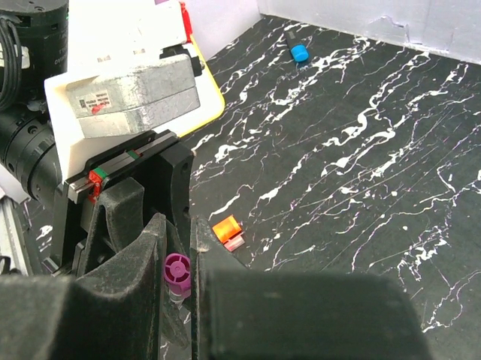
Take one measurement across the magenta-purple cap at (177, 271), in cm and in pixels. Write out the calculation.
True size: about 1.8 cm
Edge pixels: (177, 253), (177, 294)
Size in the image = 294 - 253 = 41 px
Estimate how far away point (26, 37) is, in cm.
15.7
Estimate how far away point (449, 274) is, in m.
0.332
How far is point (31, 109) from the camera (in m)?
0.192
